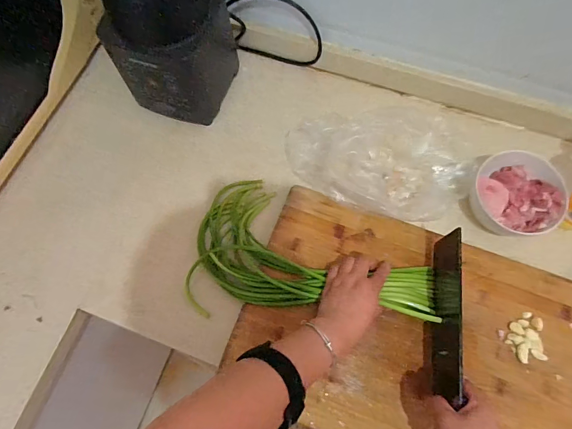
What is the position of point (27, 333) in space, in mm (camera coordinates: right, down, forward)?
(-373, 171, 519)

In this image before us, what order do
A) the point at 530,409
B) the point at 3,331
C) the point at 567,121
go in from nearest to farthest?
1. the point at 530,409
2. the point at 3,331
3. the point at 567,121

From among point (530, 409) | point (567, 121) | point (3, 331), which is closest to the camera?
point (530, 409)

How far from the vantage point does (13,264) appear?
566 millimetres

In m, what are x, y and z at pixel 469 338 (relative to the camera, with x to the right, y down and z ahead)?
(0.261, 0.176, 0.511)

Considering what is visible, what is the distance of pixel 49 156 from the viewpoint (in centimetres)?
62.6

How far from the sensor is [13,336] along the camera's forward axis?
51.9cm

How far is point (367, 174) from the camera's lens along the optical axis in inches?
22.51

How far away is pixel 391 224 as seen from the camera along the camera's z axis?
1.814ft

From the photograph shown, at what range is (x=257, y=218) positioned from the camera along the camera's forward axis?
22.97 inches

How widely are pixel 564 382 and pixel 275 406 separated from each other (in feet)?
1.363

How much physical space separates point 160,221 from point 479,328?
0.509 metres

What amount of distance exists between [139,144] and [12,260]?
273mm

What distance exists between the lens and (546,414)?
46.7 centimetres

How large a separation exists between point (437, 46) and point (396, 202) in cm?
27.6

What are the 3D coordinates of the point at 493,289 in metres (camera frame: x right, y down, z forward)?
(0.303, 0.109, 0.524)

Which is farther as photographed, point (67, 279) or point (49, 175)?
point (49, 175)

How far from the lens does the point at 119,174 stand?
62.4cm

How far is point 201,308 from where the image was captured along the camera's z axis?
533 mm

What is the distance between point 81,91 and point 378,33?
1.759ft

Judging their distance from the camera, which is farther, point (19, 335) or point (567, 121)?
point (567, 121)

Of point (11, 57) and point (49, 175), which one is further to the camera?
point (49, 175)

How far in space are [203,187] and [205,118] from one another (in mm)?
122
